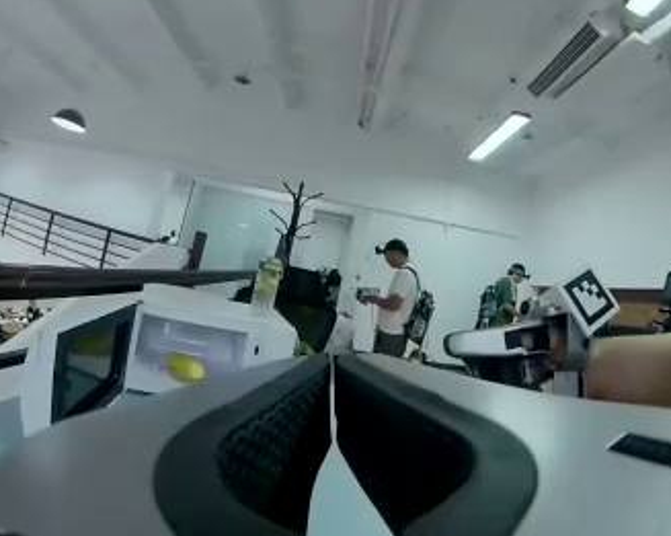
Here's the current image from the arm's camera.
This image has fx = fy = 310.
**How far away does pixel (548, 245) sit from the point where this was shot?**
roughly 3.98 m

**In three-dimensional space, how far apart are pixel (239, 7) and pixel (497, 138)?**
roughly 3.16 m

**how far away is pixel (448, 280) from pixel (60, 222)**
roughly 6.55 m

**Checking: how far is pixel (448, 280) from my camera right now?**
roughly 4.53 m

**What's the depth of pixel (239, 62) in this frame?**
roughly 3.55 m

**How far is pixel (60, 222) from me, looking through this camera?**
roughly 4.35 m

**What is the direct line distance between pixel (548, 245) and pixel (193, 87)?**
roughly 6.00 m

